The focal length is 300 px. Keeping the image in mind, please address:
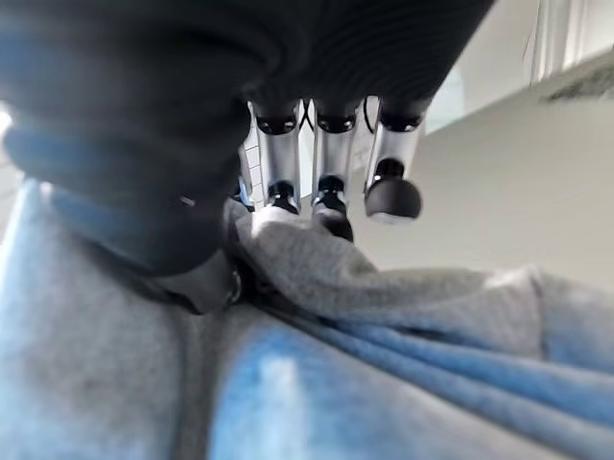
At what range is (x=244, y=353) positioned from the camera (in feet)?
0.26

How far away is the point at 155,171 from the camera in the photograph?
0.06m

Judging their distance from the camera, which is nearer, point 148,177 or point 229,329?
point 148,177

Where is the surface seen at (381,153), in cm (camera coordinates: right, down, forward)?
(3.7, -3.7, 12.5)

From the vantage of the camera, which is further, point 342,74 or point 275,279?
point 275,279

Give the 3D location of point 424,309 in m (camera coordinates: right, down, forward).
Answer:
(0.033, 0.016, 0.075)

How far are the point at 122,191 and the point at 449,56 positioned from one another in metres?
0.08

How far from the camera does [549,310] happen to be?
68mm

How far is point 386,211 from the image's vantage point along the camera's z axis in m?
0.11

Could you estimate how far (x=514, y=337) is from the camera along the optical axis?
2.55 inches

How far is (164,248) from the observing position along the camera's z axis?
7.6 centimetres

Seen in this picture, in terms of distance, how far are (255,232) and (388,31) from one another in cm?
6.6

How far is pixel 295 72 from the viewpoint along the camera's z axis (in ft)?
0.23

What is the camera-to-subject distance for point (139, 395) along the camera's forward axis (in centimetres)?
7.0

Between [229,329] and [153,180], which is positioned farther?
[229,329]

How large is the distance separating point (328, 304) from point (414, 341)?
0.093 ft

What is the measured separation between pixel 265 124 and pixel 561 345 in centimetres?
12.4
